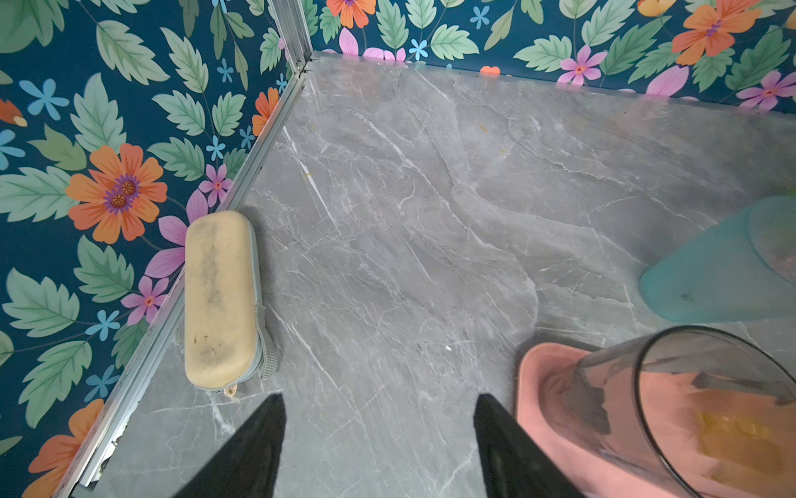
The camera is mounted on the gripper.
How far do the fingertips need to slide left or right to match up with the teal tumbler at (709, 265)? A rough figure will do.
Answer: right by 0.27 meters
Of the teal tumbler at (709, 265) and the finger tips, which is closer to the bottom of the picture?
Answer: the finger tips
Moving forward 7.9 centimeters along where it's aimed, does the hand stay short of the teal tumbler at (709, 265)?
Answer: yes
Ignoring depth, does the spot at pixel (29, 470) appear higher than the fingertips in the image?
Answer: no
